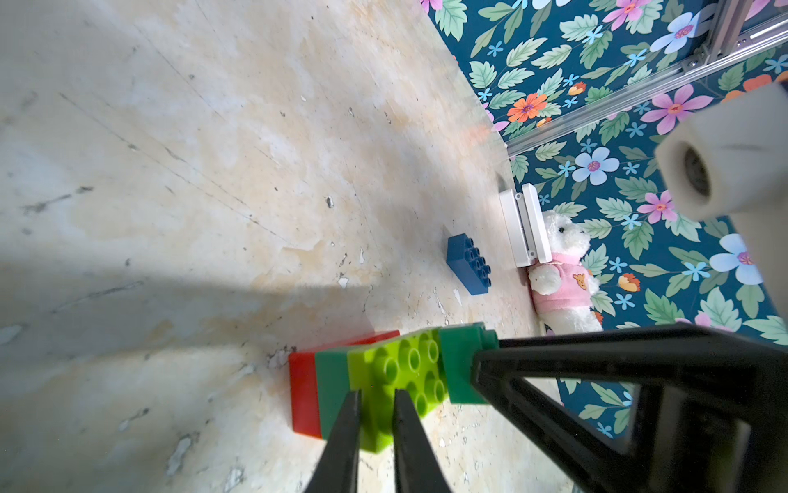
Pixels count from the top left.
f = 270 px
Moving the loose blue brick at (467, 264) so it sits at the red brick at (305, 393): farther from the camera, or closer to the camera?
(A) farther
(B) closer
=> B
If only the loose blue brick at (467, 264) can move, must it move right to line up with the gripper?
(A) No
(B) Yes
=> A
In camera depth, does carrying the loose blue brick at (467, 264) to the end dark-green brick at (458, 367) take it farther from the lens or closer to the lens?
(A) closer
(B) farther
=> A
The end dark-green brick at (458, 367) is the goal: which vertical direction on screen gets the loose blue brick at (467, 264) there?
(A) up
(B) down
=> B
For lining up with the end dark-green brick at (458, 367), which lateral direction is correct for the gripper?
(A) left
(B) right
=> B
